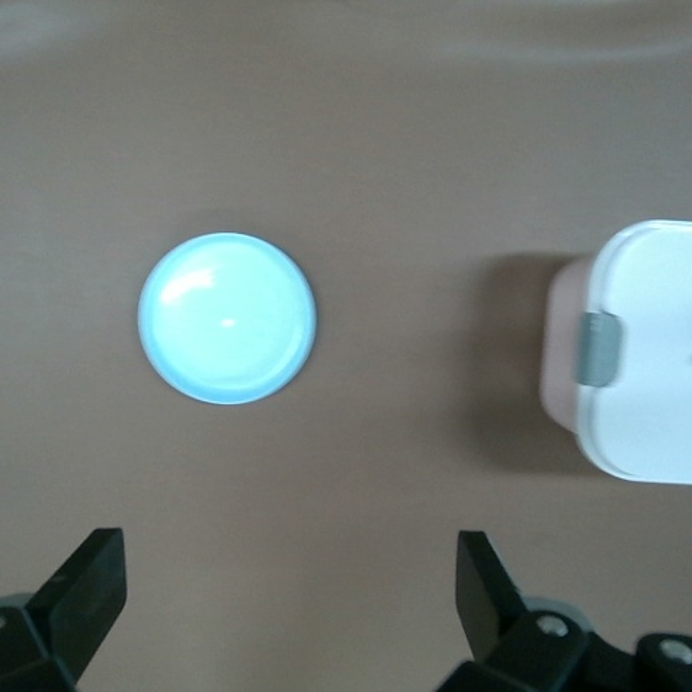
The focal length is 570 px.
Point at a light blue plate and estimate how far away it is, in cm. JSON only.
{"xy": [226, 313], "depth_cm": 62.3}
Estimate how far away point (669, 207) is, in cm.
64.9
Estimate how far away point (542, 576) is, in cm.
67.8
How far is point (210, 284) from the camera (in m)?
0.619
